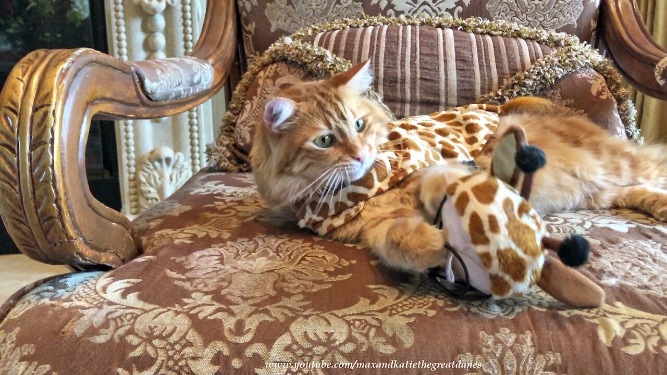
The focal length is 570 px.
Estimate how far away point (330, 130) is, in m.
0.612
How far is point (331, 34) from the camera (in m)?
0.874
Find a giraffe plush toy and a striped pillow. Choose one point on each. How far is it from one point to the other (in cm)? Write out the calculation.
Giraffe plush toy: pixel (509, 234), depth ≈ 47.0 cm
Striped pillow: pixel (430, 73), depth ≈ 83.5 cm
Gap across the image ≈ 20.5 cm
Depth gap = 83.5 − 47.0 = 36.5 cm
Straight-line distance = √(gap across the image² + depth gap²) = √(20.5² + 36.5²) = 41.9 cm
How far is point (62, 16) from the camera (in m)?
1.186
